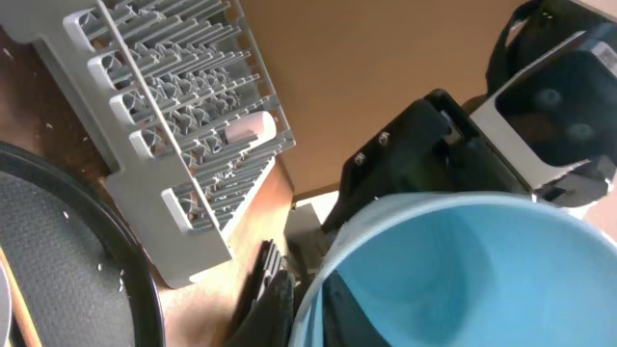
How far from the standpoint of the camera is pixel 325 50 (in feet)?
2.495

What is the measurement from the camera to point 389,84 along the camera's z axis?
788mm

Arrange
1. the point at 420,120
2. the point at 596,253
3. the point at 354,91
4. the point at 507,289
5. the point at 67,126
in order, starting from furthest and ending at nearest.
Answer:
the point at 354,91, the point at 67,126, the point at 420,120, the point at 507,289, the point at 596,253

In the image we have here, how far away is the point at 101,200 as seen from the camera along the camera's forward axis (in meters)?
0.326

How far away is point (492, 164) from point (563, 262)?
6.5 cm

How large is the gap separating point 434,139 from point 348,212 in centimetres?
5.7

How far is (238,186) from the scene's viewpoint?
0.534 metres

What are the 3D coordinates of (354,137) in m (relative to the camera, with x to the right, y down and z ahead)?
(0.125, -0.102, 0.860)

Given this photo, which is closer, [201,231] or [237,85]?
[201,231]

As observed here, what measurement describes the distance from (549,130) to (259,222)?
619mm

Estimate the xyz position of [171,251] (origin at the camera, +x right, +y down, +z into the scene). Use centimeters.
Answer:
(-16.8, 9.3, 38.0)

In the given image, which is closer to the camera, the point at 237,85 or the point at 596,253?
the point at 596,253

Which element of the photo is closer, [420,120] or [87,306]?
[420,120]

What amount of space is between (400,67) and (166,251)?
66.1 centimetres

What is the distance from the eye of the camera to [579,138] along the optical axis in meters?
0.131

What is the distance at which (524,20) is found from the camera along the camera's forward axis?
7.12 inches

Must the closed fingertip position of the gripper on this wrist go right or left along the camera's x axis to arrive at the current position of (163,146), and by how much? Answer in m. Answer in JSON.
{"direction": "left", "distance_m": 0.158}

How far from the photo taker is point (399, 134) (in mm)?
160

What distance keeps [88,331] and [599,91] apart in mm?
405

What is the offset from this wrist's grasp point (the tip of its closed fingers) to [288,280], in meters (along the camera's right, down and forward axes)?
(-0.004, -0.005, -0.012)

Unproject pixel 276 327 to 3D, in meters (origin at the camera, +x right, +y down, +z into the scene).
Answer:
(-0.007, 0.031, 0.063)

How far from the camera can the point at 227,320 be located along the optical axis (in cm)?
49.1

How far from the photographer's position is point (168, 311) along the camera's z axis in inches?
15.27

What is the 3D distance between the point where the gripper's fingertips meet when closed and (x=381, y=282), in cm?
5.4

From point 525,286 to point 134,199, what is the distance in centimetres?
37.4

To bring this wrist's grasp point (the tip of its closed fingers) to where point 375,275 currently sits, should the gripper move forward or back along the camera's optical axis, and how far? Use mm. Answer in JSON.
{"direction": "forward", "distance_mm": 41}

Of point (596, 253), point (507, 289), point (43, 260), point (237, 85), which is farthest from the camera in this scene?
point (237, 85)
